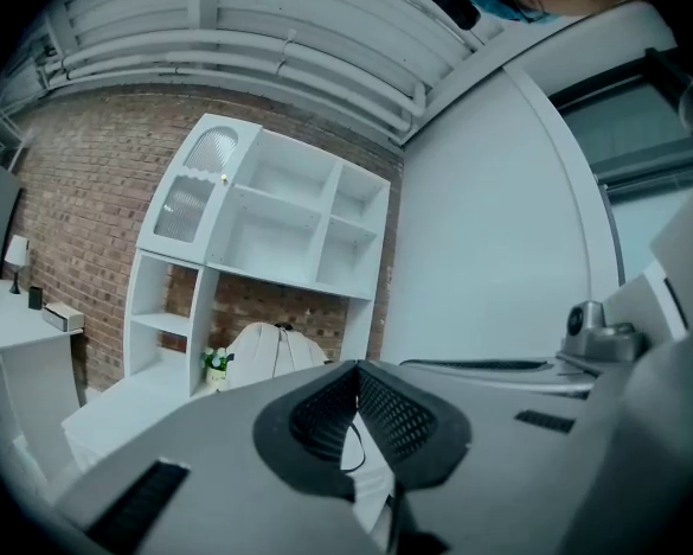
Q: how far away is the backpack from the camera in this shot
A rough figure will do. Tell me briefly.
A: Somewhere near 56 centimetres.
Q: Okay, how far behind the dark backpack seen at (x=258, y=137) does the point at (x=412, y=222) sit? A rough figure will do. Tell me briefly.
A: The camera can't see the dark backpack from here.
